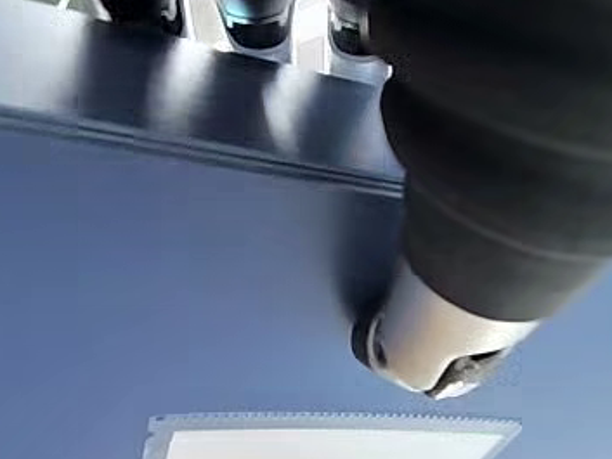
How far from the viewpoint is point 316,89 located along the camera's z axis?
0.412 ft

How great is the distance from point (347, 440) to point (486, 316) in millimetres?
83

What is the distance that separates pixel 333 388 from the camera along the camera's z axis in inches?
5.46

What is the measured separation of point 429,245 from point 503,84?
0.109 feet

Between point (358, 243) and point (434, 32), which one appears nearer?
point (434, 32)

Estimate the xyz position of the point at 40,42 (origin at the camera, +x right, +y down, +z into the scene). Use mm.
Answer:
(-47, -33, 100)

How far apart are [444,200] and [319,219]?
32 millimetres

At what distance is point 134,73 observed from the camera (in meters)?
0.10

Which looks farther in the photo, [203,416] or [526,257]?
[203,416]

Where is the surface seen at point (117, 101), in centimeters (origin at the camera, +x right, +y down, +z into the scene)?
(-3.0, -2.1, 9.1)

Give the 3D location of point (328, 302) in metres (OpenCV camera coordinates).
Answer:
(0.005, 0.016, 0.121)

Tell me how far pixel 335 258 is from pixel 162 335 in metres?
0.04

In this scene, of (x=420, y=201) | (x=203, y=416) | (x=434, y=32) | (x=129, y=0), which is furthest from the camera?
(x=203, y=416)

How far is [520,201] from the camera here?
0.222 feet

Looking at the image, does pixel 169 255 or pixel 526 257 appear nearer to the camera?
pixel 526 257

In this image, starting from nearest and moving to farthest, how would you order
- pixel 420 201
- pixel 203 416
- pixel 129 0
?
pixel 420 201
pixel 129 0
pixel 203 416

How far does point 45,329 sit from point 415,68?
0.279ft

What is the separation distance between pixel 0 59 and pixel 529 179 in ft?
0.27

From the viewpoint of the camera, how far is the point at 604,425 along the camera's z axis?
166 millimetres

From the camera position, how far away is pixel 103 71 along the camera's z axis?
9.8 centimetres

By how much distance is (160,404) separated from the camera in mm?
128

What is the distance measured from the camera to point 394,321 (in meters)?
0.11

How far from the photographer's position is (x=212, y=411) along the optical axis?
0.13 meters
